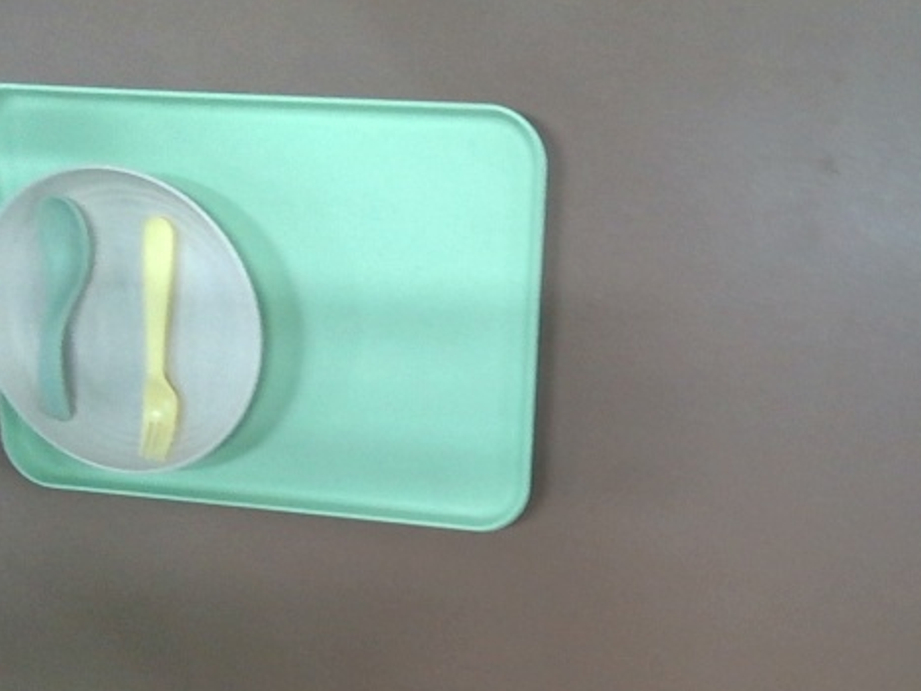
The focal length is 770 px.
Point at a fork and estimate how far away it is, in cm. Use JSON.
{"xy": [155, 342], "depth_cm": 51.1}
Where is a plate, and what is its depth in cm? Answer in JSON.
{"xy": [213, 324], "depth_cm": 50.7}
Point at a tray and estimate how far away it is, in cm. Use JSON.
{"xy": [411, 324], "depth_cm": 49.4}
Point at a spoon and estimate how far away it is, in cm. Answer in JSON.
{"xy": [62, 304], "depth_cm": 49.7}
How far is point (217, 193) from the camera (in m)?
0.488
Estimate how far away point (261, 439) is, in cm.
52.5
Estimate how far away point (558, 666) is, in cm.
54.1
